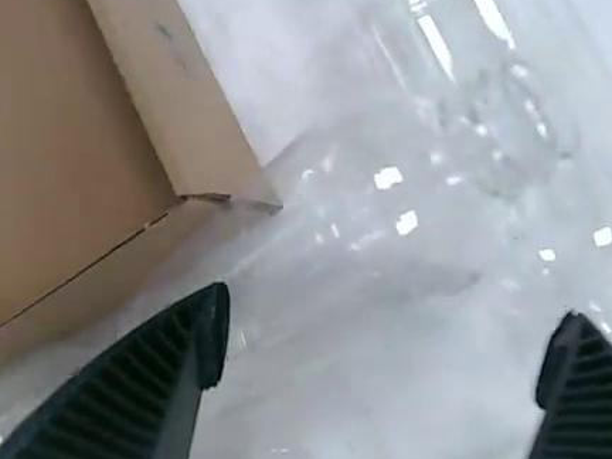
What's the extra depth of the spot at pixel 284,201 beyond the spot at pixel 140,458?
0.098 m
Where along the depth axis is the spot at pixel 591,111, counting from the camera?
0.167 m
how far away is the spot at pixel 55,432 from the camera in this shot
0.089 m
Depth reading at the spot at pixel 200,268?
0.194 m
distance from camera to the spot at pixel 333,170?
0.186 m
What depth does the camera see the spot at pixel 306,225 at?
0.187 m
